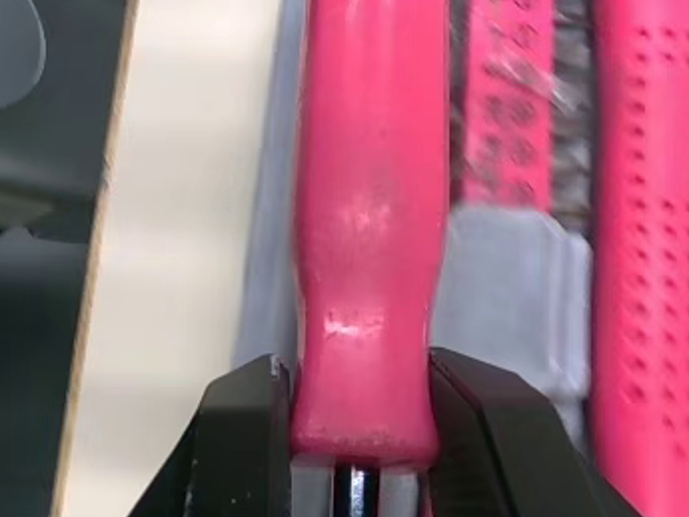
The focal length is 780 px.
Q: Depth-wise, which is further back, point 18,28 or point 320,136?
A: point 18,28
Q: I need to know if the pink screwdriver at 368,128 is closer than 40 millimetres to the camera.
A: no
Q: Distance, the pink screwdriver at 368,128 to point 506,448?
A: 43 millimetres
